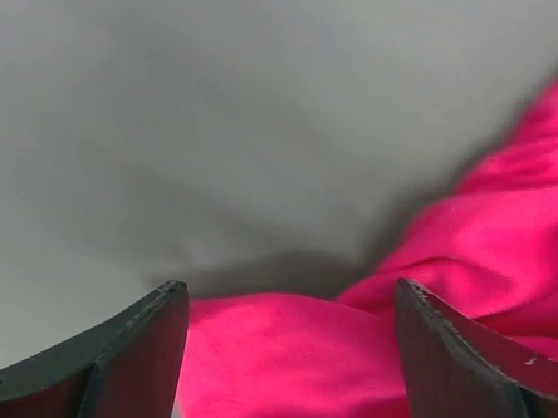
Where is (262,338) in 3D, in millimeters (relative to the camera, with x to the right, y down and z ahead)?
(-5, 41, 154)

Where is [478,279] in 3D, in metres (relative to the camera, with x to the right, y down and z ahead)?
(0.059, 0.021, 0.142)

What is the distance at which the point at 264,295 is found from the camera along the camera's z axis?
6.02 inches

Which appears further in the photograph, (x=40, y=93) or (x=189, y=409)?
(x=189, y=409)

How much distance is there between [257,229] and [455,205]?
0.060 metres

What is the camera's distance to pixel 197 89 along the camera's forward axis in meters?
0.143

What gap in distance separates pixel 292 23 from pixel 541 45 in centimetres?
7.1

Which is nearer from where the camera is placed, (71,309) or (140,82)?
(140,82)

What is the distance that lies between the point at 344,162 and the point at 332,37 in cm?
3.6

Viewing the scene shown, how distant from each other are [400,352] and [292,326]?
3.3 cm

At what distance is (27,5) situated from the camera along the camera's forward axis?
0.445 feet

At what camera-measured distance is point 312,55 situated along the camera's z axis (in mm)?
140

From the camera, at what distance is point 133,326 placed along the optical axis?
0.105 meters

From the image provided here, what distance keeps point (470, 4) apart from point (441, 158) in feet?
0.142

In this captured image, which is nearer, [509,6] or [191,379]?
[509,6]

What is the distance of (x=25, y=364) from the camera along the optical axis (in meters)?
0.086

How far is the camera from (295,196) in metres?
0.152

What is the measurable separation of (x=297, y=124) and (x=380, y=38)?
3.3cm

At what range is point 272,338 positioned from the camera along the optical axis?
153 mm

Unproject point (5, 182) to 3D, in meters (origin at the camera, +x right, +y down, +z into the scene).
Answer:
(-0.084, -0.008, 0.151)

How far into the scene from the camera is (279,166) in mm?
149
